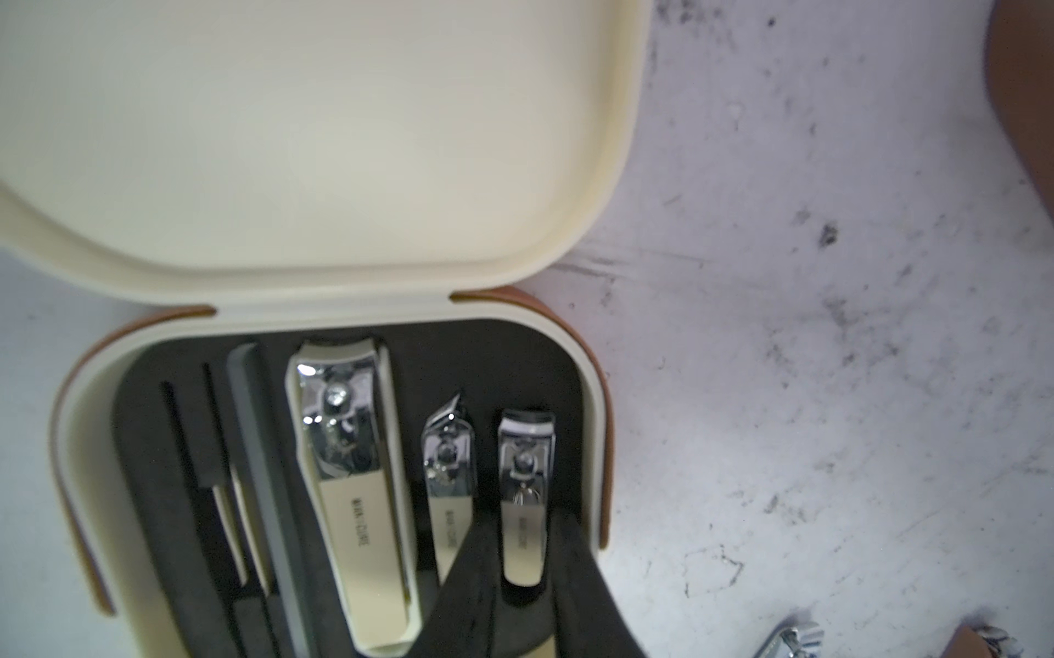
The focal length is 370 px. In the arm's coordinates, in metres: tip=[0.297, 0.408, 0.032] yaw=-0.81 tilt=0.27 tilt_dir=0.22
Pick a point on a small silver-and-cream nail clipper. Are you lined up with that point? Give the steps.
Small silver-and-cream nail clipper: at (520, 485)
Going straight down, the gripper lands at: (522, 533)
Offset right in the image ≈ -0.002 m
Offset up in the image ≈ 0.017 m
Image right, in the arm's axes = (cos(yaw), sin(yaw)) = (cos(-0.81), sin(-0.81)) = (0.689, -0.724)
Image up, in the arm's axes = (-sin(yaw), cos(yaw)) = (0.724, 0.689)
Move = offset right × image right + offset up × image up = -0.002 × (0.689, -0.724) + 0.017 × (0.724, 0.689) = (0.011, 0.013) m
Goal = tip + move = (0.297, 0.408) + (0.011, 0.013) = (0.308, 0.421) m
Distance to move = √(0.011² + 0.013²) = 0.017 m
Lined up (within 0.02 m)? 0.017 < 0.02, so yes
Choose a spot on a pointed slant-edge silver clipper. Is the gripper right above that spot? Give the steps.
Pointed slant-edge silver clipper: at (447, 462)
Going straight down, the gripper lands at: (522, 533)
Offset right in the image ≈ -0.018 m
Offset up in the image ≈ 0.024 m
Image right, in the arm's axes = (cos(yaw), sin(yaw)) = (cos(-0.81), sin(-0.81)) = (0.689, -0.724)
Image up, in the arm's axes = (-sin(yaw), cos(yaw)) = (0.724, 0.689)
Move = offset right × image right + offset up × image up = -0.018 × (0.689, -0.724) + 0.024 × (0.724, 0.689) = (0.005, 0.030) m
Goal = tip + move = (0.297, 0.408) + (0.005, 0.030) = (0.302, 0.438) m
Distance to move = √(0.005² + 0.030²) = 0.030 m
Lined up (within 0.02 m)? 0.030 ≥ 0.02, so no
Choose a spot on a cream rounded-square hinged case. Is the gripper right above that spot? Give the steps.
Cream rounded-square hinged case: at (319, 142)
Going straight down, the gripper lands at: (522, 533)
Offset right in the image ≈ -0.037 m
Offset up in the image ≈ 0.084 m
Image right, in the arm's axes = (cos(yaw), sin(yaw)) = (cos(-0.81), sin(-0.81)) = (0.689, -0.724)
Image up, in the arm's axes = (-sin(yaw), cos(yaw)) = (0.724, 0.689)
Move = offset right × image right + offset up × image up = -0.037 × (0.689, -0.724) + 0.084 × (0.724, 0.689) = (0.035, 0.085) m
Goal = tip + move = (0.297, 0.408) + (0.035, 0.085) = (0.332, 0.493) m
Distance to move = √(0.035² + 0.085²) = 0.092 m
Lined up (within 0.02 m)? 0.092 ≥ 0.02, so no
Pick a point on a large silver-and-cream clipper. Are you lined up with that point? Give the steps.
Large silver-and-cream clipper: at (348, 457)
Going straight down, the gripper lands at: (522, 533)
Offset right in the image ≈ -0.037 m
Offset up in the image ≈ 0.027 m
Image right, in the arm's axes = (cos(yaw), sin(yaw)) = (cos(-0.81), sin(-0.81)) = (0.689, -0.724)
Image up, in the arm's axes = (-sin(yaw), cos(yaw)) = (0.724, 0.689)
Move = offset right × image right + offset up × image up = -0.037 × (0.689, -0.724) + 0.027 × (0.724, 0.689) = (-0.006, 0.045) m
Goal = tip + move = (0.297, 0.408) + (-0.006, 0.045) = (0.291, 0.453) m
Distance to move = √((-0.006)² + 0.045²) = 0.045 m
Lined up (within 0.02 m)? 0.045 ≥ 0.02, so no
